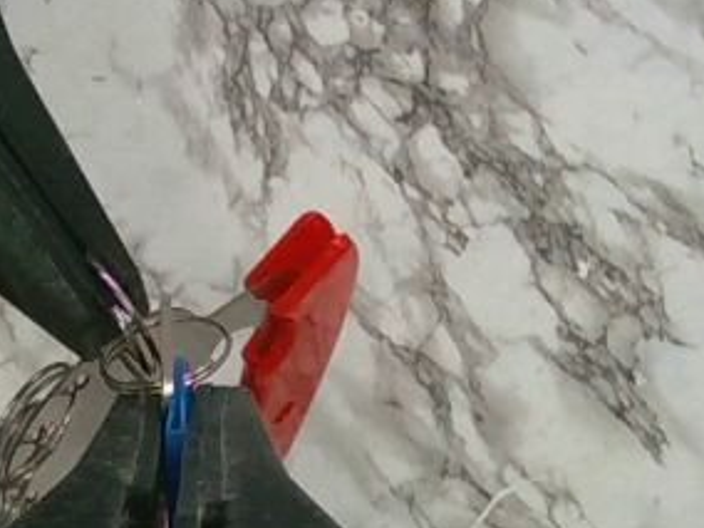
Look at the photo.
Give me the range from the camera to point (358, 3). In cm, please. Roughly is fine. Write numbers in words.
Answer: Fifty-five centimetres.
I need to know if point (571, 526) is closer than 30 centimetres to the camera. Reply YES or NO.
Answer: NO.
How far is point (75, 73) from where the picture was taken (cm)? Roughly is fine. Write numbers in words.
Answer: Fifty centimetres.
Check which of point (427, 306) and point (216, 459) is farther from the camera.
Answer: Point (427, 306).
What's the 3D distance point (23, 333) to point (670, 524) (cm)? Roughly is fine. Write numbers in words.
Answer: Twenty-eight centimetres.
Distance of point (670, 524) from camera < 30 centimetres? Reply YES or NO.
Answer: NO.
